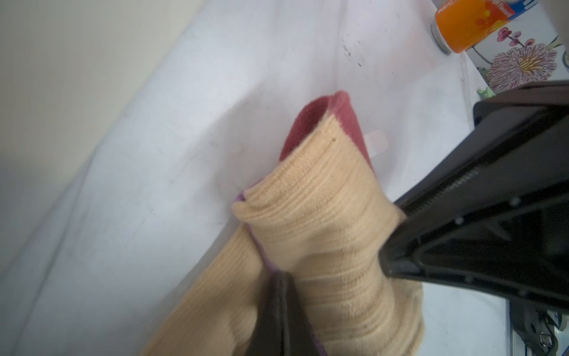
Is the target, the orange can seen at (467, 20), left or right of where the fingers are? Pretty sure it's right.
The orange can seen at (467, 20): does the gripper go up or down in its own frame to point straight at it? It's up.
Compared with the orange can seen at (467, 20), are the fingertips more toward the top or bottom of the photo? The fingertips are nearer the bottom of the photo than the orange can seen at (467, 20).
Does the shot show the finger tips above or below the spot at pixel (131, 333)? The finger tips appear above the spot at pixel (131, 333) in the shot.
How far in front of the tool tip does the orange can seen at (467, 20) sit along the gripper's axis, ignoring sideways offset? About 23.8cm along the axis.
